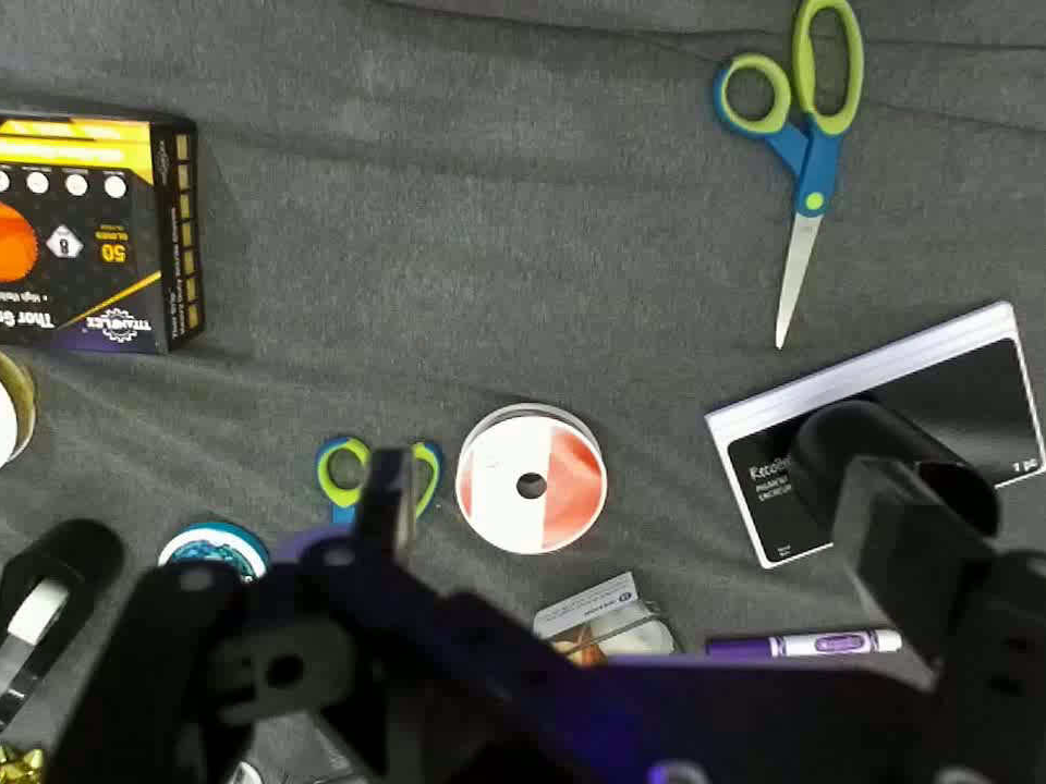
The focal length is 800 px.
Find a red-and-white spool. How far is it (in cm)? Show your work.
Pixel: (502, 478)
Edges: (454, 479), (607, 479)
Size in the image = 607 - 454 = 153 px
Physical size ≈ 10.2 cm
Distance from the camera = focal length · physical size / size in the image = 800 · 10.2 / 153 = 53.3 cm
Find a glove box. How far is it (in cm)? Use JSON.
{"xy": [8, 228], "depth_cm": 44.1}
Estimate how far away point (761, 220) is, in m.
0.486
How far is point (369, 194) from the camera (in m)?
0.488
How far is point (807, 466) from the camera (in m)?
0.489
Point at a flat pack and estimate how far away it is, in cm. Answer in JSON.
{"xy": [955, 387], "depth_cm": 50.3}
